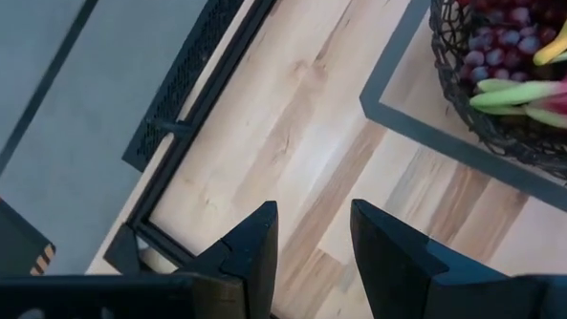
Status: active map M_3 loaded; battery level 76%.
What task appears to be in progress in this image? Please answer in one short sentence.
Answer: The open gripper is positioned above a wooden surface, possibly in preparation for picking something up, although the exact task is not clear.
Which object has the greater depth, point (459, 212) or point (101, 199)? Reply in plain English.
Answer: Point (101, 199) is deeper.
What's the depth to the basket at (512, 91)? Report lengths in mm. Reply in plain English.
Answer: The camera is 303 millimetres from the basket at (512, 91).
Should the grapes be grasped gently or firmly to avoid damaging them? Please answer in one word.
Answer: Gently
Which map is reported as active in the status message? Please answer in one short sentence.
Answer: The active map is M_3.
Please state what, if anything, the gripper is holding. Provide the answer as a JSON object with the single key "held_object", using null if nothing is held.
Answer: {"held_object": null}
